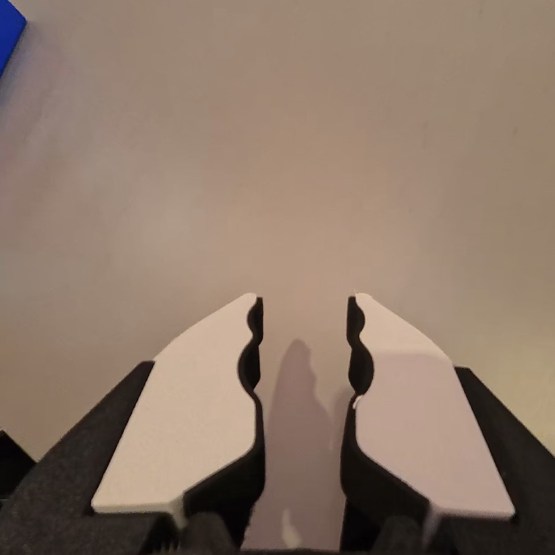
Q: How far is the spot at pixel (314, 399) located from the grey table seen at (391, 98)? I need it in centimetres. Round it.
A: ~20 centimetres
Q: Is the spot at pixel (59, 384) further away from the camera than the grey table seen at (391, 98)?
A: Yep
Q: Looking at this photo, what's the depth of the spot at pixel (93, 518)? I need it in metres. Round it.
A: ~0.06 metres
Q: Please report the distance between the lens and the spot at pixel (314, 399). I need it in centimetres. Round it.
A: ~21 centimetres
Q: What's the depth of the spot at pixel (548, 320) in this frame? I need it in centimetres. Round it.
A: ~17 centimetres
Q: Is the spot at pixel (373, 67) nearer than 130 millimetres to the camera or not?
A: Nope
